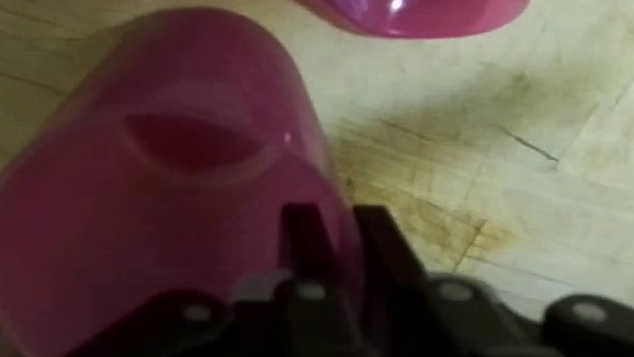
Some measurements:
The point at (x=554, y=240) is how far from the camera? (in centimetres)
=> I'd say 27.7 cm.
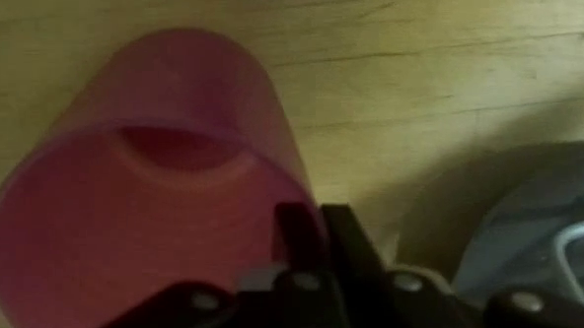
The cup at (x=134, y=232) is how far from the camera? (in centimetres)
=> I'd say 21.2 cm.
